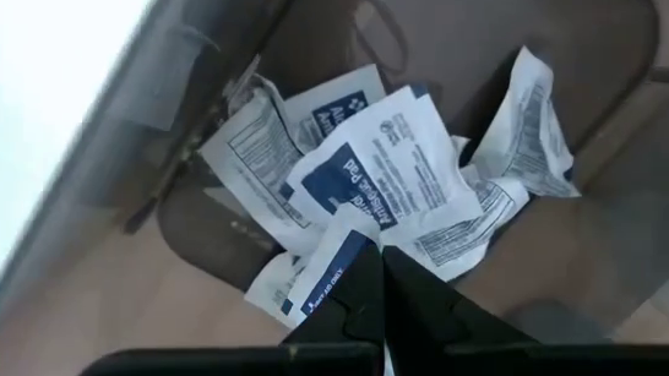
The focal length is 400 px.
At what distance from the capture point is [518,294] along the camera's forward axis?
0.17 m

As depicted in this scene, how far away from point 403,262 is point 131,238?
0.11 m

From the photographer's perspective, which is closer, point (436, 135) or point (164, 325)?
point (436, 135)

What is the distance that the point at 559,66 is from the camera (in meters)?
0.14

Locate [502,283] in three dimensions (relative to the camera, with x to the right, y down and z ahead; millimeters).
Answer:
(74, 42, 172)

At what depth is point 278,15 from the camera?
0.12 m

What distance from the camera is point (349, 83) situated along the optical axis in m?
0.13

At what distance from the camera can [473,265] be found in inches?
5.30

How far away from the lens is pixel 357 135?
119 mm

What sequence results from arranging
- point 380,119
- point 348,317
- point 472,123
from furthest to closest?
point 472,123
point 380,119
point 348,317

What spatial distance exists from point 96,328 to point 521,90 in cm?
18.6

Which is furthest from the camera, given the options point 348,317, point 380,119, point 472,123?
point 472,123

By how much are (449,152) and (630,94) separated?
8.3 cm

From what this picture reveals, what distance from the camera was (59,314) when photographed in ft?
0.52

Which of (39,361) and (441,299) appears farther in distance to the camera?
(39,361)

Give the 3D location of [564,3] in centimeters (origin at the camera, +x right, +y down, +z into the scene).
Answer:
(7.8, -6.3, 13.2)

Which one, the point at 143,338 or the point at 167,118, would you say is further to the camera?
the point at 143,338

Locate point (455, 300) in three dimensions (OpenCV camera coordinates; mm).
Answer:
(22, 21, 72)

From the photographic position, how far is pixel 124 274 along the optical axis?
6.03 inches

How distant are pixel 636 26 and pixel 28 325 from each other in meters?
0.26

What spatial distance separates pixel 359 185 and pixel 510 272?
9.1 centimetres

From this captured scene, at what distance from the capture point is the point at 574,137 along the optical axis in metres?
0.15

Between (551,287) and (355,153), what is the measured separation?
12.0 cm
